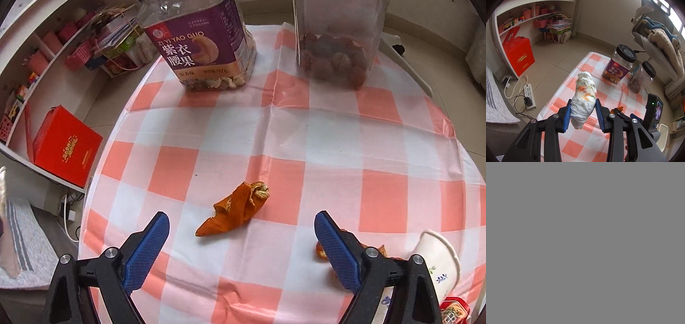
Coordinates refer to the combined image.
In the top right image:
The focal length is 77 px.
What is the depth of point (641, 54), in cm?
89.0
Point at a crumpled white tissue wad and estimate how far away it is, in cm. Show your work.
Pixel: (585, 87)
Endpoints: (572, 98), (595, 103)
Size in the image = sqrt((595 - 572)^2 + (103 - 98)^2) = 24 px
Real size: about 3.5 cm
Depth = focal length * real size / size in the image = 77 * 3.5 / 24 = 11.2 cm
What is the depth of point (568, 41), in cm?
102.2
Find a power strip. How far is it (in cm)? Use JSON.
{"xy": [529, 94], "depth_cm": 46.7}
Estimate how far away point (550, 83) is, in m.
0.59
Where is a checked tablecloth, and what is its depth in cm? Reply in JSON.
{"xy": [573, 144], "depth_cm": 18.9}
